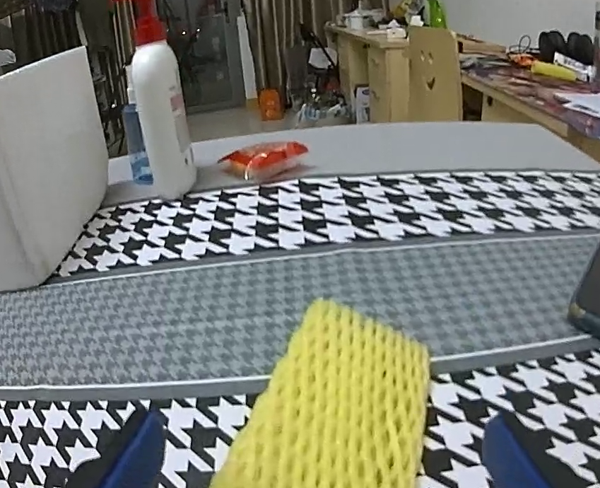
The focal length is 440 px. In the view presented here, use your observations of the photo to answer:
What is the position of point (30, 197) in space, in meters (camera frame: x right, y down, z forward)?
(-0.203, -0.040, 0.280)

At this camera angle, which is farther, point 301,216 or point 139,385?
point 301,216

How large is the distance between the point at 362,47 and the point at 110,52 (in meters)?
2.244

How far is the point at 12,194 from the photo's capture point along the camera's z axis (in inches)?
10.20

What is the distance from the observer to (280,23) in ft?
11.025

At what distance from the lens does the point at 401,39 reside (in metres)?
1.736

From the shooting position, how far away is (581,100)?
712 millimetres

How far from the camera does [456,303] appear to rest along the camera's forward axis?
0.235 meters

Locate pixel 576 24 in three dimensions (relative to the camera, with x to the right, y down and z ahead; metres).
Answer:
(0.919, -0.791, 1.126)

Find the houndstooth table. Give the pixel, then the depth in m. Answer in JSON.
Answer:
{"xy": [535, 211], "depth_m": 0.323}

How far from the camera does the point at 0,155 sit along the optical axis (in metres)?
0.244

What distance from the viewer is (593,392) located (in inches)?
6.61

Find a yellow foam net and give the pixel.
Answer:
(333, 444)

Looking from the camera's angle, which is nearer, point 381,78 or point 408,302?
point 408,302

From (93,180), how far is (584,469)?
438 mm

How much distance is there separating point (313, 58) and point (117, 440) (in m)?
3.253

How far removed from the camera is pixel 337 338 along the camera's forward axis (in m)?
0.180

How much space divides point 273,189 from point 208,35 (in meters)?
3.748

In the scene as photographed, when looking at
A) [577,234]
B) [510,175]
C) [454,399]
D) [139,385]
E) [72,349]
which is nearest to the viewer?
[454,399]
